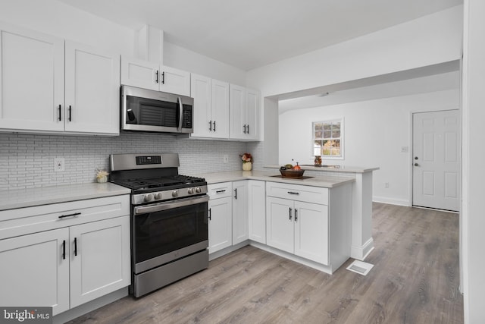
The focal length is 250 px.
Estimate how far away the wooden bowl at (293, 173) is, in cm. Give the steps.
Endpoints: (280, 173), (303, 173)
Physical span ≈ 27.7 cm
Span in pixels = 303 - 280 = 23 px
Distance from the camera = focal length · physical span / span in pixels = 250 · 27.7 / 23 = 301.1 cm
